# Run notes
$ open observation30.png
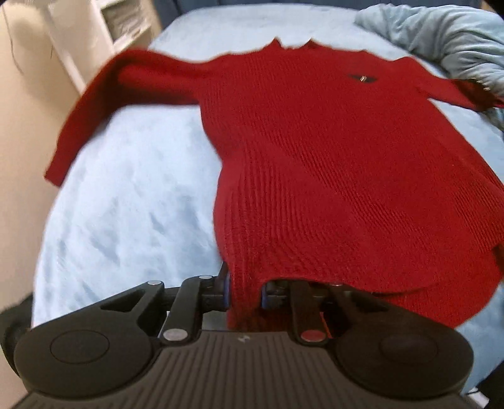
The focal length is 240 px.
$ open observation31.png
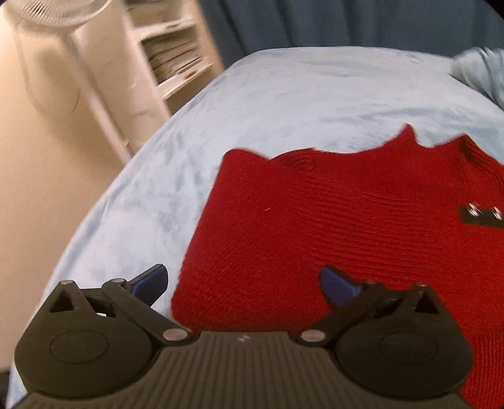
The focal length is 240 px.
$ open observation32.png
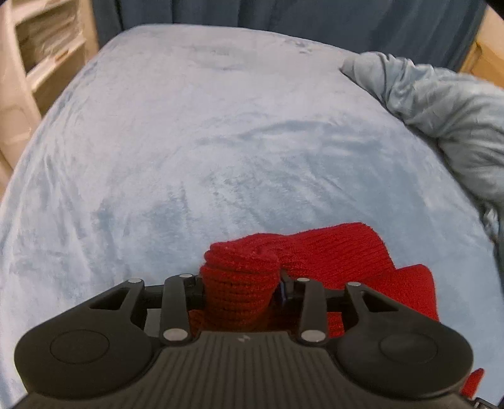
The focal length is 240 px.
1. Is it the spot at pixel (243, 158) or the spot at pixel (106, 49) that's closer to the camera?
Pretty sure it's the spot at pixel (243, 158).
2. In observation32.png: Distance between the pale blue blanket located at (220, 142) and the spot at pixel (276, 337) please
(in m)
About 0.326 metres.
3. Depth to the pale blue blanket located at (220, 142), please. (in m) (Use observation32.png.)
The camera is 0.351 metres from the pale blue blanket located at (220, 142).
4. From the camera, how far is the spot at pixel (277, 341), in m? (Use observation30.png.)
0.059 metres from the camera.
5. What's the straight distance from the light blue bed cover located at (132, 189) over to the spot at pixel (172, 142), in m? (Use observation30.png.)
approx 0.093 metres
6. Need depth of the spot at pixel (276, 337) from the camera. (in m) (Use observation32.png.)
Looks like 0.061 metres.
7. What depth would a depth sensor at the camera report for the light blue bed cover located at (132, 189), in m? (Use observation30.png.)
The camera is 0.291 metres from the light blue bed cover located at (132, 189).
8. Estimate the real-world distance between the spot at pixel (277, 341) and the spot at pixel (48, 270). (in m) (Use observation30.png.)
Approximately 0.337 metres.
